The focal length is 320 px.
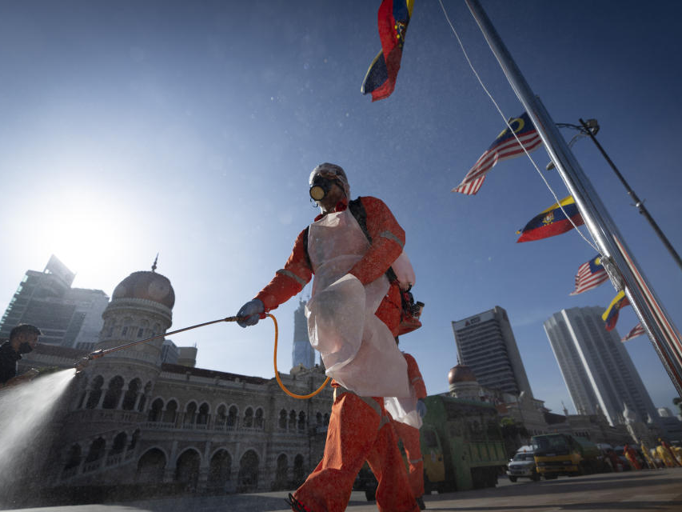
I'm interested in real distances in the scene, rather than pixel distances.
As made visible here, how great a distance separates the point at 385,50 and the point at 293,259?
325cm

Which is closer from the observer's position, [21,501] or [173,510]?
[173,510]

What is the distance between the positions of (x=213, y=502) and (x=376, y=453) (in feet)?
30.2

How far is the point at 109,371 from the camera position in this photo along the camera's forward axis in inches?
758

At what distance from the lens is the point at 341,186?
2.17 metres

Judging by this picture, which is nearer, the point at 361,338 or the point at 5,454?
the point at 361,338

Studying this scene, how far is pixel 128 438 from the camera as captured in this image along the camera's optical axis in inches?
733

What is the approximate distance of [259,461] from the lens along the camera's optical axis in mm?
23839

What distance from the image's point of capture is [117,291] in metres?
22.3

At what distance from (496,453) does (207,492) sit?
68.5ft

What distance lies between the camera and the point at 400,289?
2.09 meters

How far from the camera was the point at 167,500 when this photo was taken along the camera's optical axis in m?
13.9

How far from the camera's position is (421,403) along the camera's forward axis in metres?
2.51

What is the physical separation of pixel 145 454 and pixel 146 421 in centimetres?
195

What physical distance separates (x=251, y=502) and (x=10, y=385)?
570 cm

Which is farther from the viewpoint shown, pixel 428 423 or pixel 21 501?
pixel 21 501

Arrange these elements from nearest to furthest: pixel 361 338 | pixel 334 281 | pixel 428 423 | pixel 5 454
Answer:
pixel 361 338, pixel 334 281, pixel 428 423, pixel 5 454

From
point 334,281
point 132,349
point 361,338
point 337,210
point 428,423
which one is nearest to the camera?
point 361,338

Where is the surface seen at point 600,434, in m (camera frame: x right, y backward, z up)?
(39.72, -47.49, -27.38)

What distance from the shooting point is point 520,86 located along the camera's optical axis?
9.45 feet

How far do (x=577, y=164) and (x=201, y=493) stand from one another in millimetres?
26080

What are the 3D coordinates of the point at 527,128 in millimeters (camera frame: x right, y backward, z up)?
(3980, -6653, 2710)

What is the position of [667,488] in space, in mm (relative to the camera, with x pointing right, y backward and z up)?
(3275, -3096, -2331)
